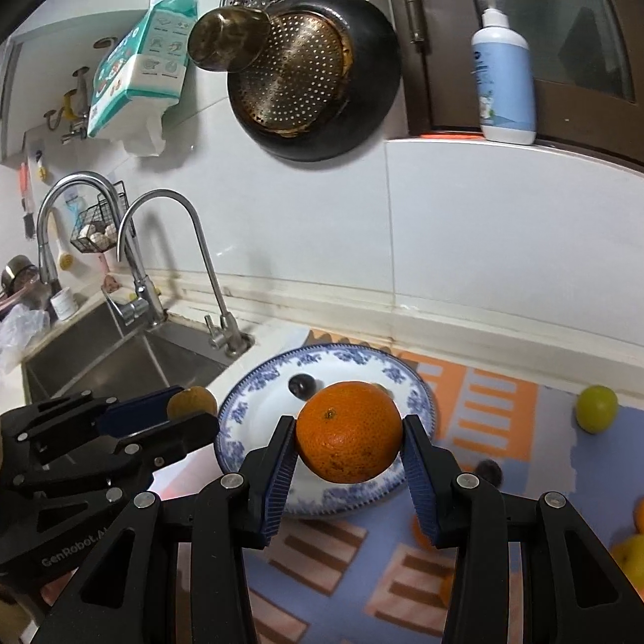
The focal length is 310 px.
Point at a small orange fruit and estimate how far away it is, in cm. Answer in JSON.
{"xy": [348, 430], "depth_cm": 10.1}
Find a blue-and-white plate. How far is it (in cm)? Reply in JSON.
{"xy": [260, 399], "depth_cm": 32.3}
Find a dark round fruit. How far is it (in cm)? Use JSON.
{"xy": [301, 385], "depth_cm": 31.1}
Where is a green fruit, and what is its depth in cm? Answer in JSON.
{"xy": [596, 405], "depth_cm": 21.5}
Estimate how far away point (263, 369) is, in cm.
35.4
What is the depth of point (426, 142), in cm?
25.0
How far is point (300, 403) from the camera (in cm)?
31.7
